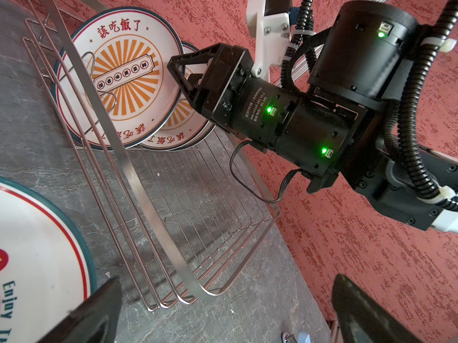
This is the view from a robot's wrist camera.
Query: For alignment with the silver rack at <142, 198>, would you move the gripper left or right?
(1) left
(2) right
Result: 1
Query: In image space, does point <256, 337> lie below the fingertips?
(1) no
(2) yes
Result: 2
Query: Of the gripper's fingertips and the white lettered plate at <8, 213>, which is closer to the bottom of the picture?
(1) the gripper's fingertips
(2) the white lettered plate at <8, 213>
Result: 1
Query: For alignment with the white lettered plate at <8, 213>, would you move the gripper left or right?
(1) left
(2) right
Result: 1
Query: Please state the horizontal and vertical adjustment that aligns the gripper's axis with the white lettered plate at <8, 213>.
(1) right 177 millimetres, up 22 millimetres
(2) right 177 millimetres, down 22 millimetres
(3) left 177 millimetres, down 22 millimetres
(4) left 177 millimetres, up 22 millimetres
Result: 3
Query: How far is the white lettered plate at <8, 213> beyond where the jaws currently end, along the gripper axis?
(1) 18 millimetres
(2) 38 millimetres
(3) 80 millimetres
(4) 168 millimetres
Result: 3
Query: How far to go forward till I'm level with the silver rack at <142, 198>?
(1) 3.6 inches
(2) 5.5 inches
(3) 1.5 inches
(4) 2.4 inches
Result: 1
